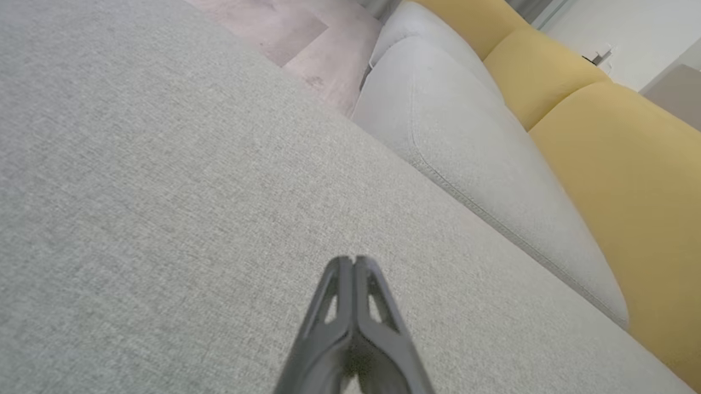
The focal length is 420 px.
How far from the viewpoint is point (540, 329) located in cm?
30.9

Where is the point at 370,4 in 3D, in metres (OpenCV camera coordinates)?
(0.156, -1.535, 3.478)

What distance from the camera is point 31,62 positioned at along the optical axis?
20.2 centimetres

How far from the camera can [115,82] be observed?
0.744 feet

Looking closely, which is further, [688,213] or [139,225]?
[688,213]

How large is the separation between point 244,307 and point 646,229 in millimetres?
993

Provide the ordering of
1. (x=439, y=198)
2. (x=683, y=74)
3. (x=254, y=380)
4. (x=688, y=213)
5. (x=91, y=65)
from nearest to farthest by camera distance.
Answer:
(x=254, y=380) < (x=91, y=65) < (x=439, y=198) < (x=688, y=213) < (x=683, y=74)

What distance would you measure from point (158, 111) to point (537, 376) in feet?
0.915

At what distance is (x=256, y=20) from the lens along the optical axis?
162.6cm

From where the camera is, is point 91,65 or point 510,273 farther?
point 510,273

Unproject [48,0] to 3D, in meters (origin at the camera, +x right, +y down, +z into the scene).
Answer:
(-0.183, -0.119, 0.257)

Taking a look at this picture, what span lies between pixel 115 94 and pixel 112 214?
8.7 cm

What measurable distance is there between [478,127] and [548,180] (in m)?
0.245

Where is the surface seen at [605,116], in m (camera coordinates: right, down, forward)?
(0.786, -0.249, 1.296)

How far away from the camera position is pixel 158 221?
0.173 metres

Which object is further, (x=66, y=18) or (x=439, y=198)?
(x=439, y=198)

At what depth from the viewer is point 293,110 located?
339mm

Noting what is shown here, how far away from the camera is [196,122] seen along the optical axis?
24.1cm

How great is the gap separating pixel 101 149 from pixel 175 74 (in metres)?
0.102

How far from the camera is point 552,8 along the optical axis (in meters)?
3.272

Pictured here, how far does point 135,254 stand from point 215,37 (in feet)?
0.858

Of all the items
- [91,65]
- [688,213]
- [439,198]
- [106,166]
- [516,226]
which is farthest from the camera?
[688,213]

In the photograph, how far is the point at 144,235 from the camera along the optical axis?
16.5cm
